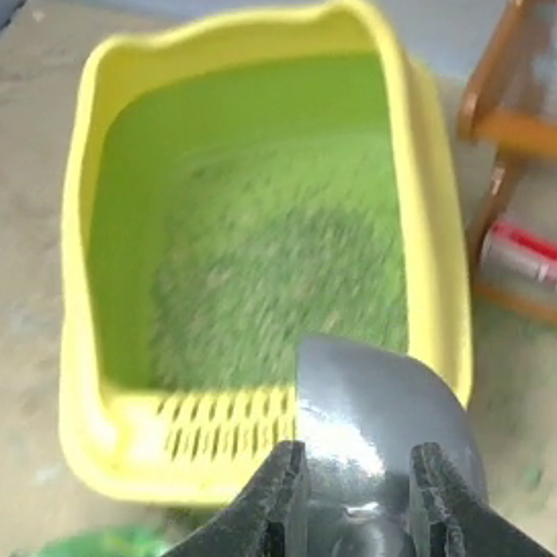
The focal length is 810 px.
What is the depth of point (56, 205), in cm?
73.5
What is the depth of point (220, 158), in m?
0.71
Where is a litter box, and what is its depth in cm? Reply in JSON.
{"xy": [304, 103], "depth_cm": 67.9}
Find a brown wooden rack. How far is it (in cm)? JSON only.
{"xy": [500, 99], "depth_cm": 50.3}
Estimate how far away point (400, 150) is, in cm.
51.2
